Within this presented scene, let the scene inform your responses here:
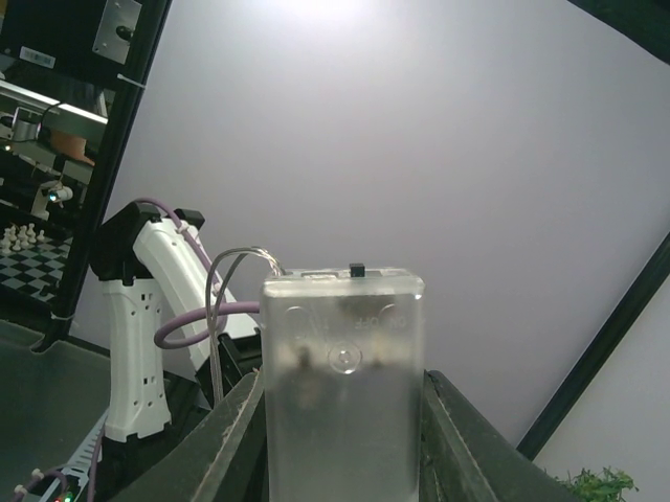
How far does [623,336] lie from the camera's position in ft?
2.707

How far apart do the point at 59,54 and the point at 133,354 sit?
714 millimetres

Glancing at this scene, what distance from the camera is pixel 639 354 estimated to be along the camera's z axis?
2.563 feet

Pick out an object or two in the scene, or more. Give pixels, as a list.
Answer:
- clear battery box (342, 387)

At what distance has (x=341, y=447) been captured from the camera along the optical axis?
0.084 m

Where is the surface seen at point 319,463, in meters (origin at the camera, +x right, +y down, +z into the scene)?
(-0.002, 0.044, 0.084)

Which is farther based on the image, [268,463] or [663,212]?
[663,212]

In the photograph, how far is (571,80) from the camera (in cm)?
71.7

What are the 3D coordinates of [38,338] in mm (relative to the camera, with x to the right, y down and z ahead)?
(-564, 166, 781)

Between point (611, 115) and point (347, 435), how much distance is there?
2.869 ft

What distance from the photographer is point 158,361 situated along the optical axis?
518 millimetres

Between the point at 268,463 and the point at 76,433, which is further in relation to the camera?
the point at 76,433

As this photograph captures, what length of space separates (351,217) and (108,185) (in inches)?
17.82

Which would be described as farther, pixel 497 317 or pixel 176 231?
pixel 497 317

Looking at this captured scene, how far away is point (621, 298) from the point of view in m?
0.838

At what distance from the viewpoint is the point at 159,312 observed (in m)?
0.521

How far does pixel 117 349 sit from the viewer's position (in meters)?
0.502

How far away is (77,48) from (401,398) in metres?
1.030
